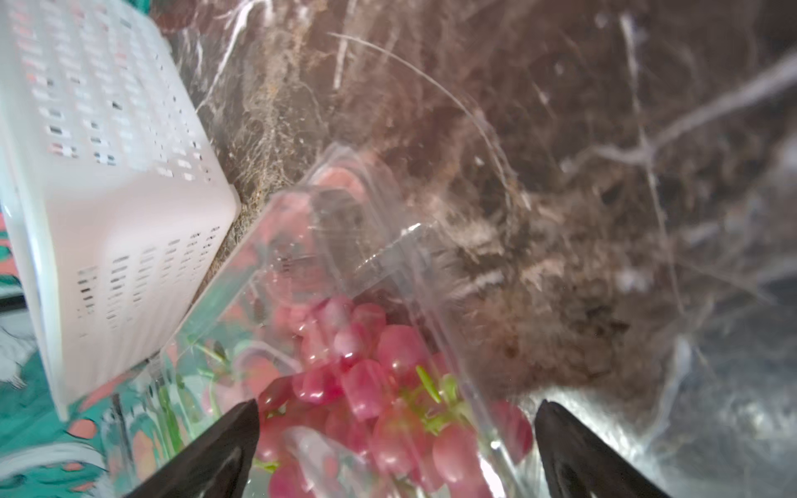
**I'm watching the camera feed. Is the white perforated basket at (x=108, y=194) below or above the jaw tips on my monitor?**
In the image, the white perforated basket at (x=108, y=194) is above the jaw tips.

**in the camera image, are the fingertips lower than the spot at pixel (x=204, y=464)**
No.

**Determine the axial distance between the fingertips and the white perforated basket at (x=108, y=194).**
Close to 6.8 cm.

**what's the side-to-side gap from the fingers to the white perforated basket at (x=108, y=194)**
13.9 cm to the left, more or less.

